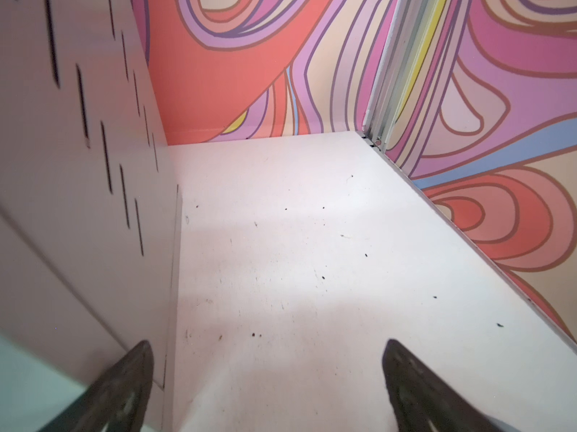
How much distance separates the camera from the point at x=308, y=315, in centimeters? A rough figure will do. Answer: It's about 19 cm away.
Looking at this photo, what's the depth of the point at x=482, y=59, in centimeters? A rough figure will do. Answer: Its depth is about 30 cm.
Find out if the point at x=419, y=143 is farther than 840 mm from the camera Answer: nope
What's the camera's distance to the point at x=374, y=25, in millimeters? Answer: Maybe 376 mm.
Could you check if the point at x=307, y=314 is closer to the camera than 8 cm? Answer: nope
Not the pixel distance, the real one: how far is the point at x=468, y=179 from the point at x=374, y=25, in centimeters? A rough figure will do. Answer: Best guess: 25 cm.
